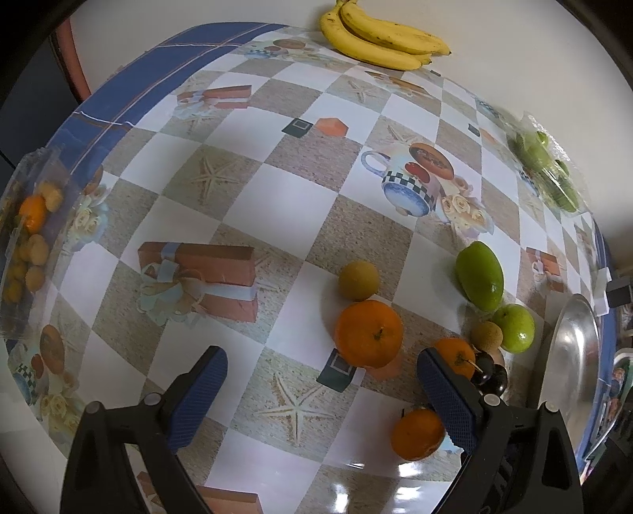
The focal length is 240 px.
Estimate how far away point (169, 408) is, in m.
0.061
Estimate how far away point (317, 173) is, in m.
0.181
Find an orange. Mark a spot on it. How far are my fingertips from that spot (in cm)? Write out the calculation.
Where the fingertips would meet: at (320, 341), depth ~ 13.1 cm
Orange: at (368, 332), depth ~ 12.4 cm
Ahead = object depth - fingertip depth = 12.4 - 13.1 = -0.7 cm
Right of the fingertips ~ 2.5 cm
Down from the fingertips ~ -0.6 cm
Straight-line distance = sqrt(ahead**2 + right**2 + down**2) = sqrt((-0.7)**2 + 2.5**2 + (-0.6)**2) = 2.7 cm
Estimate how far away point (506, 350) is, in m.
0.153
